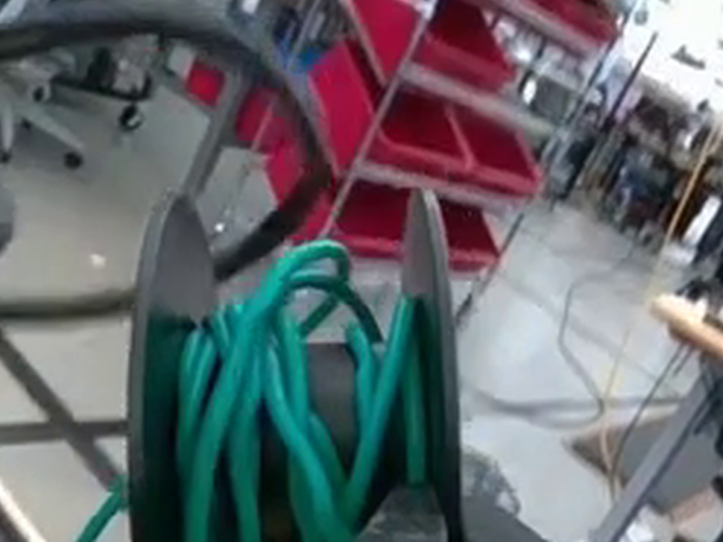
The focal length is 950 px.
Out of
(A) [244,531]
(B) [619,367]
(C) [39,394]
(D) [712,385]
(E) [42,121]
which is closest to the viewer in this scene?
(A) [244,531]

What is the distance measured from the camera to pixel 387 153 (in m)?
3.064

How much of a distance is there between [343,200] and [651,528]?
1.432 metres

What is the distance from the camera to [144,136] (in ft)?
14.159

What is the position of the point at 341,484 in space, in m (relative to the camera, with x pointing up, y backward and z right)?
(-0.026, -0.114, -0.003)

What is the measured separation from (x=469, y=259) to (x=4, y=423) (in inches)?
84.24

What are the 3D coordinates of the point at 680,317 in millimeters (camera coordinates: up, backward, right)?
(-111, -2174, 733)

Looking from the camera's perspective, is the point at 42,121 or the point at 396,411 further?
the point at 42,121

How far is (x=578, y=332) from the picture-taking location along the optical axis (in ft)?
15.166

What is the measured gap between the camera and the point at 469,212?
3.713 meters

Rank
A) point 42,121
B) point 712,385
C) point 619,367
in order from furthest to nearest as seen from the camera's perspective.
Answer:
point 619,367 > point 42,121 > point 712,385

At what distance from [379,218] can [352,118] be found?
0.417 m

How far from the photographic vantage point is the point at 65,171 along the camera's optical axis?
3481 mm

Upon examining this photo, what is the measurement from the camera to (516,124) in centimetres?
359.6

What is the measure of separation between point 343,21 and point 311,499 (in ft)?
10.387

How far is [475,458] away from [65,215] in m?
1.534

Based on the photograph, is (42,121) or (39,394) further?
(42,121)

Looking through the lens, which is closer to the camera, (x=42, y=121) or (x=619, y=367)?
(x=42, y=121)

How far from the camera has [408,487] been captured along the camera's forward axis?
4.17 inches

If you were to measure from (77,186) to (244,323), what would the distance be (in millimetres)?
3460

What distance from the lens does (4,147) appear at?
3319mm

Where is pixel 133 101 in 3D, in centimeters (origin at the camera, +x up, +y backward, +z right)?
(73.3, -423.7, -100.2)

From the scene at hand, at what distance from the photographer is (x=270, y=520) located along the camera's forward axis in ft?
0.388
